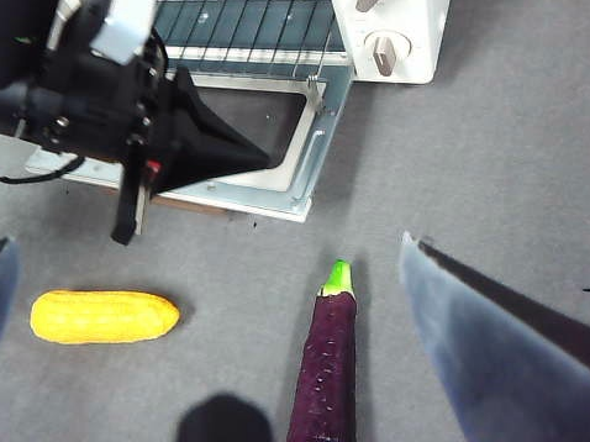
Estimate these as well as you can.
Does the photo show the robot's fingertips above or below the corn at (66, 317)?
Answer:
In the photo, the robot's fingertips are above the corn at (66, 317).
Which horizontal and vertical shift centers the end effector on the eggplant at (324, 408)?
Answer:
About 0.070 m right and 0.221 m down.
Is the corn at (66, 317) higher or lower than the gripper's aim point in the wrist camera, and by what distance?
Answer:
Offset is 0.228 m down.
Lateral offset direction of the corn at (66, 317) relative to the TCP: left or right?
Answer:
From what I can see, left.
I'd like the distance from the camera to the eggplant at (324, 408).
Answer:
0.366 m or so.
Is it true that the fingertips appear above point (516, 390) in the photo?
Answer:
Yes.
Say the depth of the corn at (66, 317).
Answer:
I'd estimate 0.460 m.
